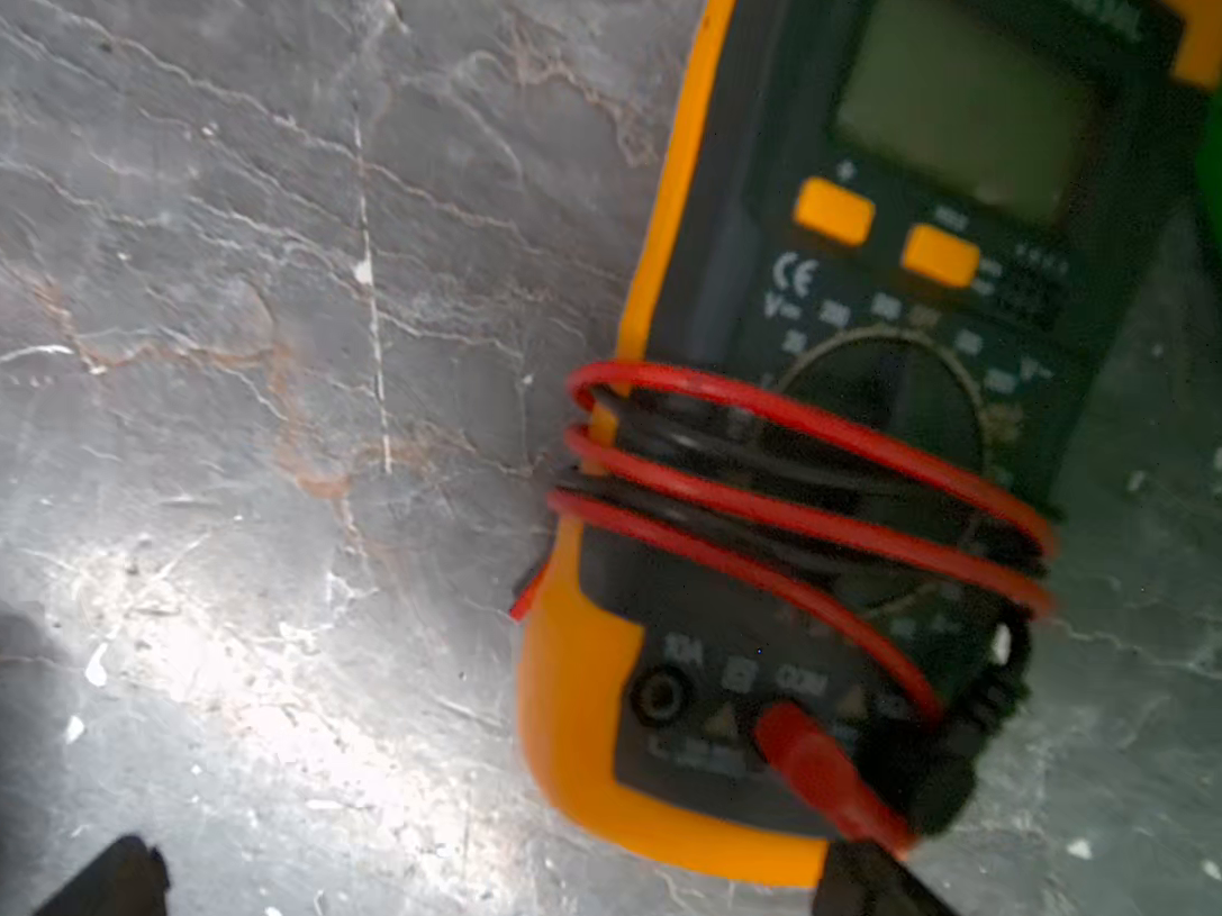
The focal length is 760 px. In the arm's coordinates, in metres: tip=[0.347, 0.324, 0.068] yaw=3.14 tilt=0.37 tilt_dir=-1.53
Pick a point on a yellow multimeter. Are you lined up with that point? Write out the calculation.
Yellow multimeter: at (963, 33)
Where the gripper would land: (518, 684)
Gap right in the picture: about 0.057 m
Gap up in the picture: about 0.100 m
Picture right, in the arm's axes = (cos(yaw), sin(yaw)) = (cos(3.14), sin(3.14)) = (-1.000, 0.002)
Picture up, in the arm's axes = (-sin(yaw), cos(yaw)) = (-0.002, -1.000)
Move = gap right * picture right + gap up * picture up = 0.057 * (-1.000, 0.002) + 0.100 * (-0.002, -1.000) = (-0.057, -0.100) m
New position = tip + move = (0.347, 0.324) + (-0.057, -0.100) = (0.290, 0.224) m
Length of the move = sqrt((-0.057)^2 + (-0.100)^2) = 0.115 m
Lined up (within 0.02 m)? 0.115 >= 0.02, so no
